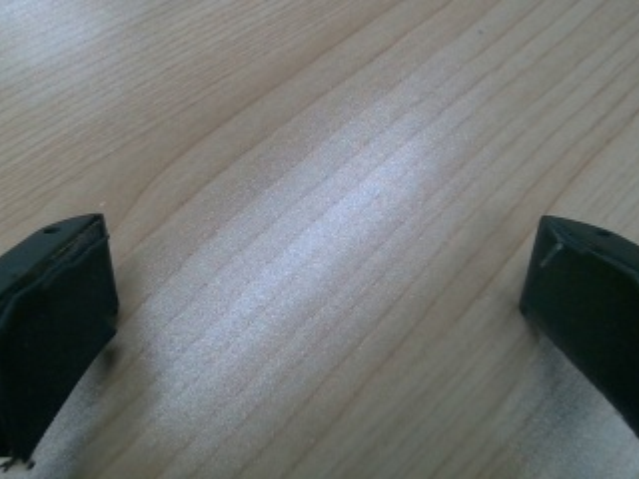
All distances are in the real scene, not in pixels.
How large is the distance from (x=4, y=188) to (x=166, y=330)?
0.190 feet

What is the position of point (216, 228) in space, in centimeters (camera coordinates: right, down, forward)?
(-2.6, -0.3, 10.6)

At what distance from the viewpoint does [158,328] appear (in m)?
0.095

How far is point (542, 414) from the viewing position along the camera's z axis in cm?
9.6

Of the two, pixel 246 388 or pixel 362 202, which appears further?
pixel 362 202

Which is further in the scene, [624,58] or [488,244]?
[624,58]

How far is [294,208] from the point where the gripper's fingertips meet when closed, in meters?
0.014

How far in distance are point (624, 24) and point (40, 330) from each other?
18.4 centimetres

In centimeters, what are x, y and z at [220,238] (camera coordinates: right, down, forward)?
(-2.4, 0.0, 10.5)

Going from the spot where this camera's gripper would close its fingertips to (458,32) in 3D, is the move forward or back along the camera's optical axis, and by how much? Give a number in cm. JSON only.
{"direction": "forward", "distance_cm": 2.8}

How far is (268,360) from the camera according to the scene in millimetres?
95

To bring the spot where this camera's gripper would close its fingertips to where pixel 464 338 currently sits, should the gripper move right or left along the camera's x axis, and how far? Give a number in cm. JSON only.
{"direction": "right", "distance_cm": 3.0}

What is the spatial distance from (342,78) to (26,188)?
0.299 feet

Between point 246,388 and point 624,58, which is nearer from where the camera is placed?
point 246,388

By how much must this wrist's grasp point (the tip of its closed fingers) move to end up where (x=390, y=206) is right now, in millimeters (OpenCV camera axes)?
(15, -10, 1)

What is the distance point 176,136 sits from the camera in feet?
0.379

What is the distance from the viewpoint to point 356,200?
112 millimetres

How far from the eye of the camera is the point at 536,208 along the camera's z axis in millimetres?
116

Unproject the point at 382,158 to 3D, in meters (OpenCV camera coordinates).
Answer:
(0.017, -0.022, 0.118)

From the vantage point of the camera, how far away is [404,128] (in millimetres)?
123

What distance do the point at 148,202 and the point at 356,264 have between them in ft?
0.178

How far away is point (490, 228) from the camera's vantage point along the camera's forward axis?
0.113 meters

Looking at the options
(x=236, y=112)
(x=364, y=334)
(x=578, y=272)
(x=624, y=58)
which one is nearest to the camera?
(x=578, y=272)

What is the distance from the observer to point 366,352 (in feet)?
0.320

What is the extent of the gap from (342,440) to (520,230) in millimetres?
68

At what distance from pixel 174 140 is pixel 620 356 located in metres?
0.106

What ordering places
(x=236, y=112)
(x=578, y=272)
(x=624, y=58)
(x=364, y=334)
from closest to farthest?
(x=578, y=272), (x=364, y=334), (x=236, y=112), (x=624, y=58)
